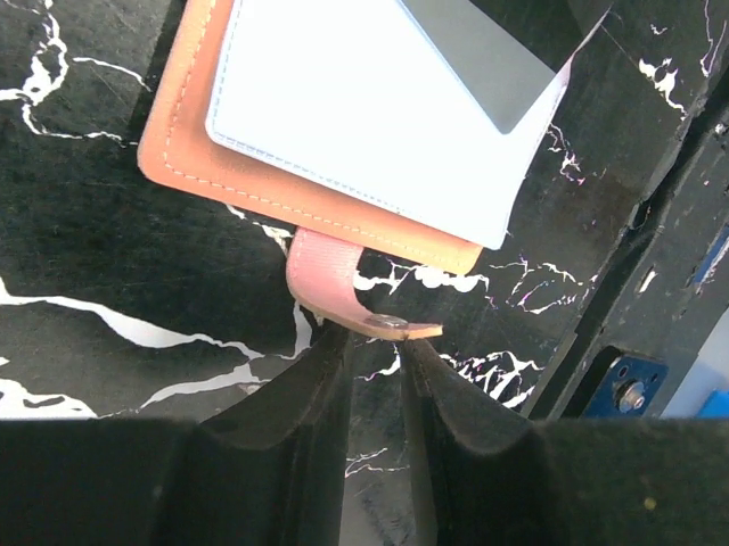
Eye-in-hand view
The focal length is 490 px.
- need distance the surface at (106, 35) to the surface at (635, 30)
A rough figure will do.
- 159 mm
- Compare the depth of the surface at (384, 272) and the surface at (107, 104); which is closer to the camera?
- the surface at (107, 104)
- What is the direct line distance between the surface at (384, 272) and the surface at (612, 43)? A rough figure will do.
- 107 mm
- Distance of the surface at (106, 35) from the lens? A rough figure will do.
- 94 mm
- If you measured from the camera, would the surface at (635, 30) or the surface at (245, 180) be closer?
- the surface at (245, 180)
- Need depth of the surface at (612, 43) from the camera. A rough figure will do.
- 158 mm
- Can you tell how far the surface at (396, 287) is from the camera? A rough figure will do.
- 156 mm
